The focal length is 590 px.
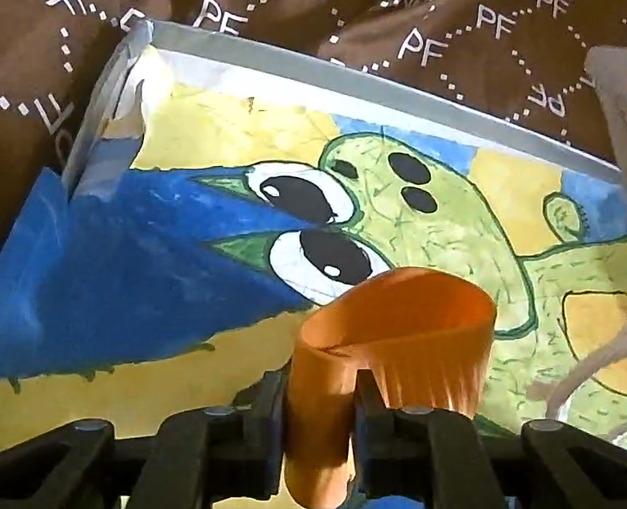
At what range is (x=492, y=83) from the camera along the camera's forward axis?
38.8 centimetres

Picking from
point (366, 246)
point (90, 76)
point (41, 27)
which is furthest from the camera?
point (366, 246)

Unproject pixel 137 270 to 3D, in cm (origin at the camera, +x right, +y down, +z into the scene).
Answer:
(-6.2, 0.6, 20.2)

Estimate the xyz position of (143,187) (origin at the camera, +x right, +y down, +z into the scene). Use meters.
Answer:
(-0.070, -0.027, 0.237)

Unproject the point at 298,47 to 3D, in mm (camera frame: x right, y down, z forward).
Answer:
(-9, -127, 349)

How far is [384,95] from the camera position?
31.9 cm

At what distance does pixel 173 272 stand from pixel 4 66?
3.88 inches

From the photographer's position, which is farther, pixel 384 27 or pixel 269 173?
pixel 384 27

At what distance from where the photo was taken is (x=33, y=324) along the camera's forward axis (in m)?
0.139

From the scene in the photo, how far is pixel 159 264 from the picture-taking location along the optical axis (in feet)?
0.693

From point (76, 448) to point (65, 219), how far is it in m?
0.100

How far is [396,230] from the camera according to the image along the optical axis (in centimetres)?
28.1

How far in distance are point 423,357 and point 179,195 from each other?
142 millimetres

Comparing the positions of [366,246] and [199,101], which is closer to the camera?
[366,246]

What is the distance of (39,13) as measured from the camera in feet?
0.697

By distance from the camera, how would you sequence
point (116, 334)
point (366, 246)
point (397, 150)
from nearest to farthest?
point (116, 334) < point (366, 246) < point (397, 150)

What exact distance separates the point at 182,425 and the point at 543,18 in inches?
17.63

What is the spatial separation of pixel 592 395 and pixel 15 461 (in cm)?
24.4

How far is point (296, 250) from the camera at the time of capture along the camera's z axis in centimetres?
24.7

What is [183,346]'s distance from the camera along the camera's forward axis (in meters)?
0.189

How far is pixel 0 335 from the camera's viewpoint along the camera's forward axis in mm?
130

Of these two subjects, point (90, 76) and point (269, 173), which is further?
point (269, 173)

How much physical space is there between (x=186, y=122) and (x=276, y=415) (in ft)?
0.651
